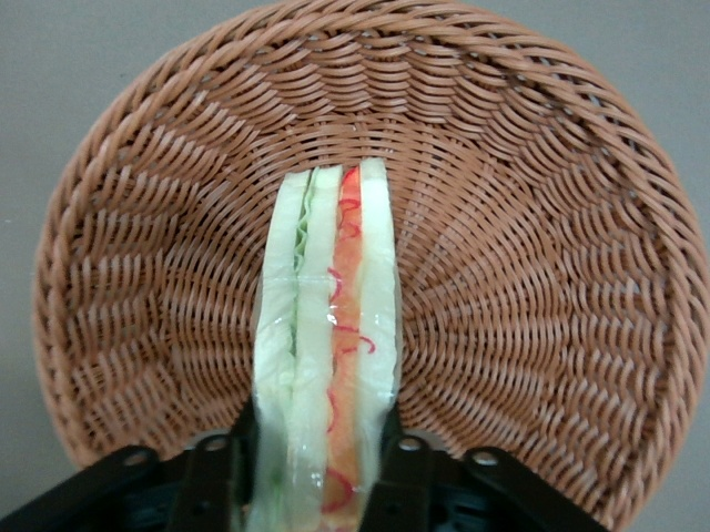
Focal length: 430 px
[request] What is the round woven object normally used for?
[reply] holding or carrying things
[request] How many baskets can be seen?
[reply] one
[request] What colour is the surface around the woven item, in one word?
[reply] grey
[request] How far back from the lens is the sandwich at (327, 321)? I need it in centimeters.
[reply] Close to 14.4cm.
[request] How far is point (262, 326) beyond point (460, 497) as seen from the camera? I need it in centimeters.
[reply] It's 4.4cm deeper.
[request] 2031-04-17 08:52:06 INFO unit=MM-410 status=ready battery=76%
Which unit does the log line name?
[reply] MM-410
[request] Find the depth of the basket at (531, 278). I need it in centimeters.
[reply] The camera is 21.9cm from the basket at (531, 278).
